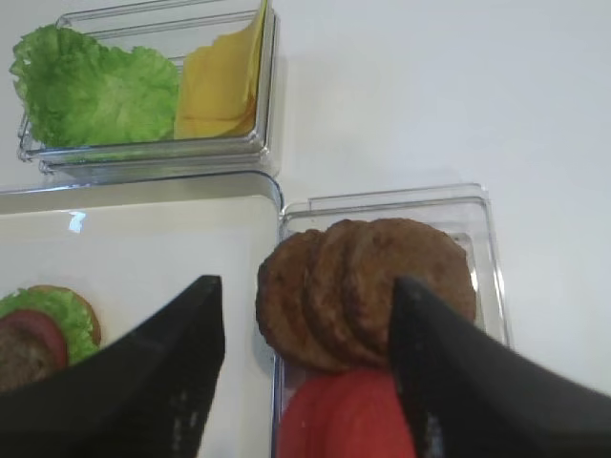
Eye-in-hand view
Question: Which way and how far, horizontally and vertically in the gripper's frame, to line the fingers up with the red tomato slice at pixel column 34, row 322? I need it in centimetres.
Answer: left 19.5 cm, down 12.8 cm

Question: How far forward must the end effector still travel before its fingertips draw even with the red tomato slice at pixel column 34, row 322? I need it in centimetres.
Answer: 18.2 cm

